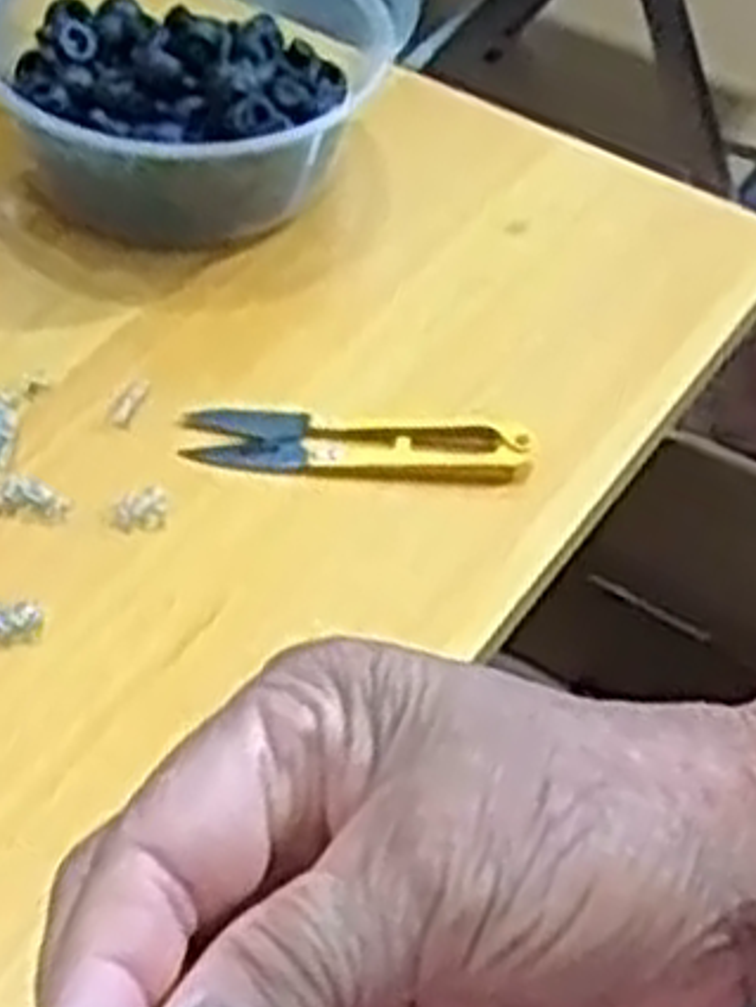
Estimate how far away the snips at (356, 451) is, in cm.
53.6
